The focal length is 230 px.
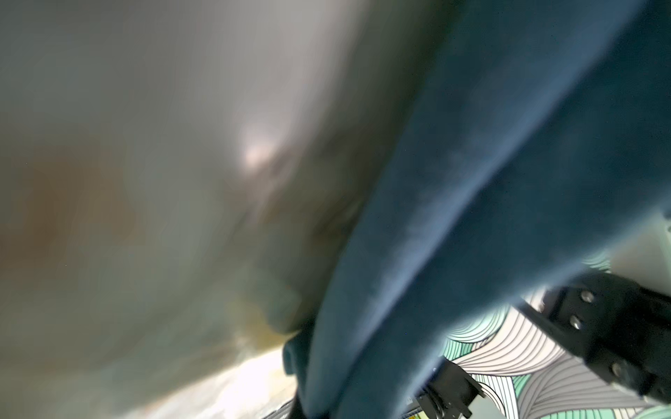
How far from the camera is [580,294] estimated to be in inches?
7.74

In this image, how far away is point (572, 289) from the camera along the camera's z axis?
200 millimetres

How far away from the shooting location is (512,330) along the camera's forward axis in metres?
0.603

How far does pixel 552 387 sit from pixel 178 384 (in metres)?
0.827

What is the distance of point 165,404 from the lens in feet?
0.213

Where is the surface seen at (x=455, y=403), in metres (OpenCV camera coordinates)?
(0.197, 0.284, 0.371)

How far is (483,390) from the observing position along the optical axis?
0.238 feet

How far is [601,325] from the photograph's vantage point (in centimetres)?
18.4

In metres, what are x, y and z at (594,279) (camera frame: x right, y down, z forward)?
(0.215, 0.052, 0.191)

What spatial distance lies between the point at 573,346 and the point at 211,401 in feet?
0.878

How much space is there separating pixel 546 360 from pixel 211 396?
789mm

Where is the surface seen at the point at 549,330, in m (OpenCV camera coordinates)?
(0.189, 0.096, 0.203)

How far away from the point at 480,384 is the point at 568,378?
0.747 m

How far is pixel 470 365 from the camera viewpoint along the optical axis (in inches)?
3.12

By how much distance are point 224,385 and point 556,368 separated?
31.39 inches

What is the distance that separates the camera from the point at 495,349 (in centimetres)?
62.5

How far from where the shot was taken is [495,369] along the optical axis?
624 mm
